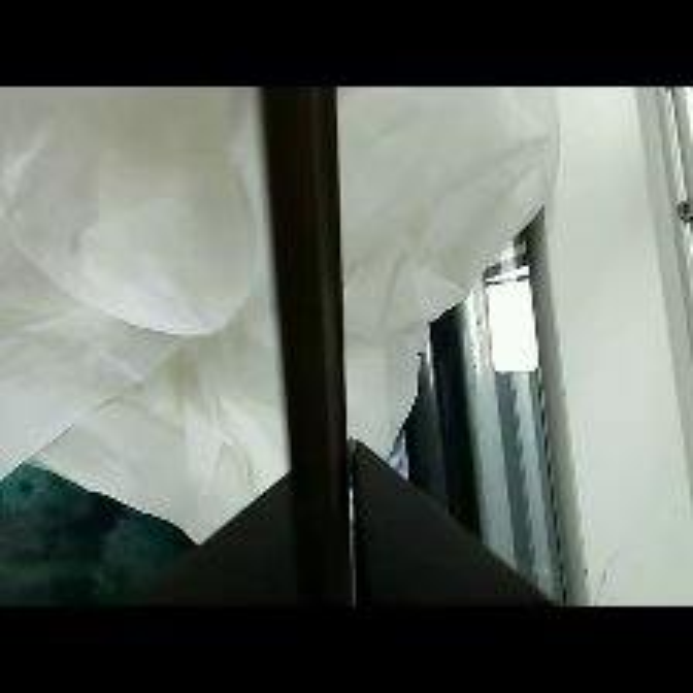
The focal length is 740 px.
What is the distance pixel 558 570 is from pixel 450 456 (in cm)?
7.1

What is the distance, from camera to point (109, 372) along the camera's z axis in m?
0.270

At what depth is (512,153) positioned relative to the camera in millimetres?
307

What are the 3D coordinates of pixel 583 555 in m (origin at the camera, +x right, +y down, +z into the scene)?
(0.115, 0.087, 0.328)

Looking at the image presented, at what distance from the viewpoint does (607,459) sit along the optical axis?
33.4 cm

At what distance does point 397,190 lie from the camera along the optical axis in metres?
0.291

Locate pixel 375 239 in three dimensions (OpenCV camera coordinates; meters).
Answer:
(0.020, -0.046, 0.288)

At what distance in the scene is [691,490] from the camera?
342mm

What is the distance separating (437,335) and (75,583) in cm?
17.7

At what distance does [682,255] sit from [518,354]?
0.326 ft

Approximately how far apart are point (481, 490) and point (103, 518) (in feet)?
0.514

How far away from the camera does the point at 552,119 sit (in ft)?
1.090

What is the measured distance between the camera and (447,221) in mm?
298

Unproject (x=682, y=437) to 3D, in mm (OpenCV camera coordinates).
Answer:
(166, 37, 344)

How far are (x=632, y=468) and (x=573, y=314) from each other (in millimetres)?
75

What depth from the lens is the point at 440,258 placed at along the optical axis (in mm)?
297

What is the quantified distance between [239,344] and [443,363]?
98mm

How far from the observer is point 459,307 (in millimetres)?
327
